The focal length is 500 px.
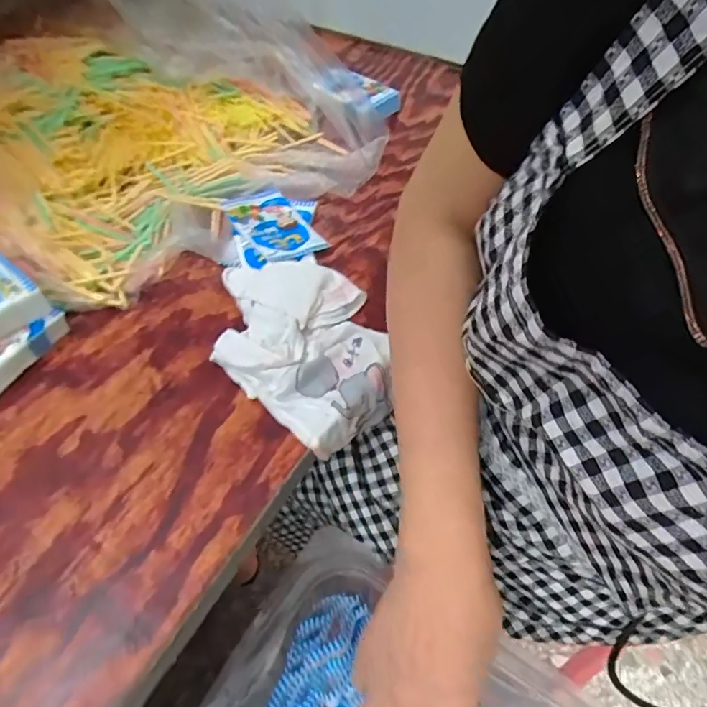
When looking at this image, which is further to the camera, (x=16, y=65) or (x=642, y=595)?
(x=16, y=65)

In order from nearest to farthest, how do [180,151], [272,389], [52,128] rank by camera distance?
[272,389] < [52,128] < [180,151]

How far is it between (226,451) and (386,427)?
0.13 metres

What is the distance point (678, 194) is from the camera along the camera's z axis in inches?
6.55

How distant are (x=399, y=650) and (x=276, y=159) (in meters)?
0.48

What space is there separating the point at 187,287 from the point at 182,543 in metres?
0.23

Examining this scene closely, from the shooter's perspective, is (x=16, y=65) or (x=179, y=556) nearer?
(x=179, y=556)

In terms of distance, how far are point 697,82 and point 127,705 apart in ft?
1.22

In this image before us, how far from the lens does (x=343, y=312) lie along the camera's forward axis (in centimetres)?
42.5

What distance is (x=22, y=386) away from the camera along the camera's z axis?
0.38m

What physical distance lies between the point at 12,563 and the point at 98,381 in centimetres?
13.5

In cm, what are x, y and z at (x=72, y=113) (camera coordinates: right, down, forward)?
(-27.4, -23.4, 48.7)

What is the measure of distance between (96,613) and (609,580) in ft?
0.96

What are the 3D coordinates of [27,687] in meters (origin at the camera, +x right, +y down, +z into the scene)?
(-0.173, 0.177, 0.265)

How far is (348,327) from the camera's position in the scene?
1.365ft

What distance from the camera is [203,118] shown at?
0.57m

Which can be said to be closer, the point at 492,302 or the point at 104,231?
the point at 492,302

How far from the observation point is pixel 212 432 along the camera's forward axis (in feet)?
1.18

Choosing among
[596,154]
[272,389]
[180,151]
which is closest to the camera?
[596,154]

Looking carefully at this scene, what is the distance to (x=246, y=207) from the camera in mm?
492

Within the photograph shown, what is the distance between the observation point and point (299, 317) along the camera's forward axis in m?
0.41

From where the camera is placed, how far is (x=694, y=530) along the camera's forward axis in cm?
18.1

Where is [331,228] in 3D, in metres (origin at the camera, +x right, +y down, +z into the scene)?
(-0.022, -0.126, 0.502)
